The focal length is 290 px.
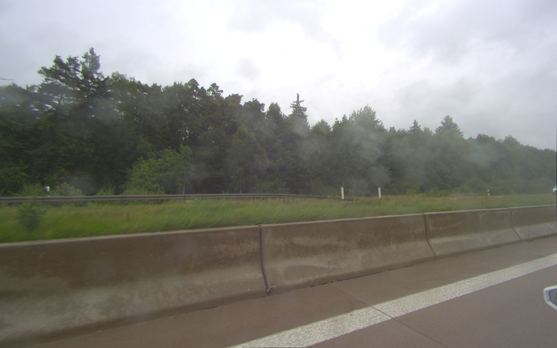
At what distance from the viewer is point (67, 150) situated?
39.9 meters

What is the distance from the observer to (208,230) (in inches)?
137

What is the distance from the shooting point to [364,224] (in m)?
4.78

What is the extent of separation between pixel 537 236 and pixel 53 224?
1033 centimetres

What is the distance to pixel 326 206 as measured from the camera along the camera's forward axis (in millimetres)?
4884

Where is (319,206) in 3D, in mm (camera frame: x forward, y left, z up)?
(5547, -757, -556)

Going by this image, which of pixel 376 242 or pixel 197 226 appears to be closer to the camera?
pixel 197 226

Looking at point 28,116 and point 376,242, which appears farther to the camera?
point 28,116

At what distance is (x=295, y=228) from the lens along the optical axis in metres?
4.07

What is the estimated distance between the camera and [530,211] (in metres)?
7.83

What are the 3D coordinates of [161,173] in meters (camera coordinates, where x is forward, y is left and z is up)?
(43.59, 18.16, 0.36)

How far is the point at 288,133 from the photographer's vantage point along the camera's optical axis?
56022 millimetres

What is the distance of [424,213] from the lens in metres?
5.70

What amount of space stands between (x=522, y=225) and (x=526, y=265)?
10.1 feet

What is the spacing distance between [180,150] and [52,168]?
652 inches

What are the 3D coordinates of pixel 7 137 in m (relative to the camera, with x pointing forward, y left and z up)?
(37.52, 35.83, 4.86)

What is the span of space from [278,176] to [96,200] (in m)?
46.0

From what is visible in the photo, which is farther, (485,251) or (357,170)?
(357,170)

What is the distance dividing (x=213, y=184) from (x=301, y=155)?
17619 millimetres

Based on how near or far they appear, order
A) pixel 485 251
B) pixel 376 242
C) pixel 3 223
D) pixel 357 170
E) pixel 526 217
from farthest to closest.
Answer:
1. pixel 357 170
2. pixel 526 217
3. pixel 485 251
4. pixel 376 242
5. pixel 3 223

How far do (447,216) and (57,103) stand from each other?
158 feet

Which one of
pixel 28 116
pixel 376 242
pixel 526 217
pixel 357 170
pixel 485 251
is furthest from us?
pixel 357 170

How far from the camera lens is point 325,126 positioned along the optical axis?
65.3 metres
